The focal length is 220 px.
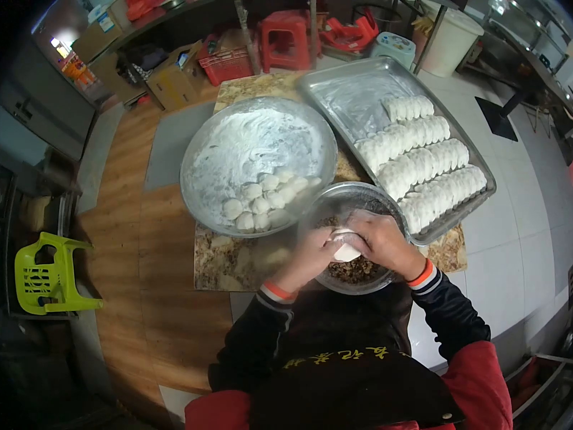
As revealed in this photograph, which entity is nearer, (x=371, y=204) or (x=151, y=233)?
(x=371, y=204)

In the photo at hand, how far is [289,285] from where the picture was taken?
322 millimetres

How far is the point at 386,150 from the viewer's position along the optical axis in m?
0.50

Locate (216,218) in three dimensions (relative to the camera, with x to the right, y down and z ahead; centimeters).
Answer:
(-17.0, 0.7, 51.9)

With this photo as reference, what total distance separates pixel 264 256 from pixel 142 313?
1.02 m

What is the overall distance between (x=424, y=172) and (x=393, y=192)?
0.12m

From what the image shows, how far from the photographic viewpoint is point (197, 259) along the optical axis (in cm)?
49.4

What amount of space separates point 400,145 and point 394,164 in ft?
0.22

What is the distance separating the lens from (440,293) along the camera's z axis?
283mm

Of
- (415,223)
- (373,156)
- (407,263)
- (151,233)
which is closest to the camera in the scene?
(407,263)

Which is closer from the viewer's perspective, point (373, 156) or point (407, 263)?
point (407, 263)

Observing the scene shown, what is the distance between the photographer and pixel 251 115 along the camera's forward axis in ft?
1.97

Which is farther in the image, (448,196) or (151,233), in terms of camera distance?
(151,233)

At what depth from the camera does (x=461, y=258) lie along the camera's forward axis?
41.9cm

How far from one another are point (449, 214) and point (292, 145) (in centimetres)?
44.5

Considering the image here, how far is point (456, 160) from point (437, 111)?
7.30 inches

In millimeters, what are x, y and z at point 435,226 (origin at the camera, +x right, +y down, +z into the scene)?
(359, 24, 442)

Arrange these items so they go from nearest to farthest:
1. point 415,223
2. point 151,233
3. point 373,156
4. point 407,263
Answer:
point 407,263
point 415,223
point 373,156
point 151,233

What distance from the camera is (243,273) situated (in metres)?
0.47

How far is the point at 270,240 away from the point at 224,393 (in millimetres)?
337

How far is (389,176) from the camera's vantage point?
0.47 metres

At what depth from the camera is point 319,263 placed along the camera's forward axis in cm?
33.5

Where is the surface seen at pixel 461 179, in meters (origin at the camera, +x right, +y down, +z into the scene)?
(0.472, -0.103, 0.452)
